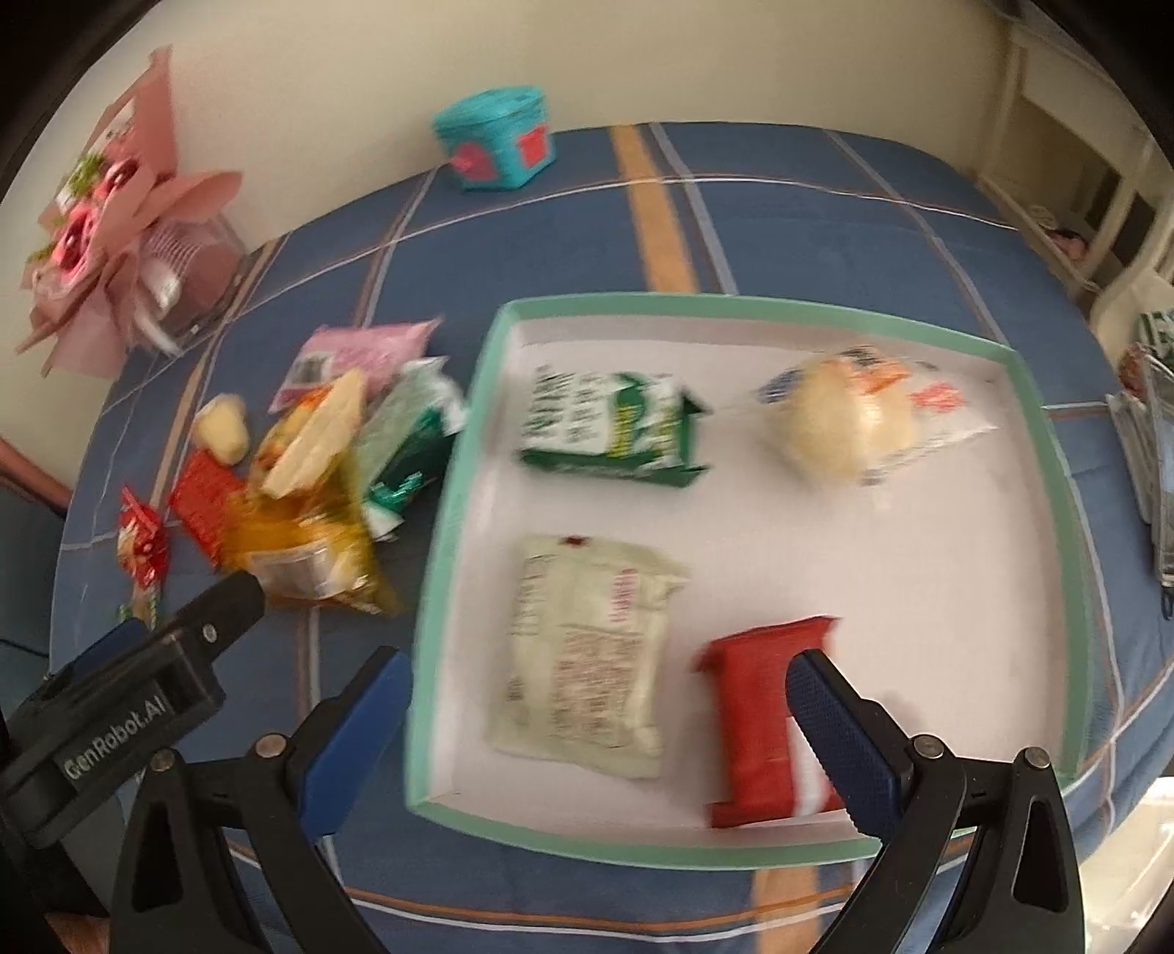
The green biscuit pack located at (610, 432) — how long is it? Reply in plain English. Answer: That's around 7.2 cm.
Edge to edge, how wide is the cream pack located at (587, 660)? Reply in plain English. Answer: It's about 5.4 cm across.
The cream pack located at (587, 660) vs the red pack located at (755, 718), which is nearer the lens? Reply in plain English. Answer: That's the red pack.
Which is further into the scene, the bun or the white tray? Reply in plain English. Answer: The white tray is further.
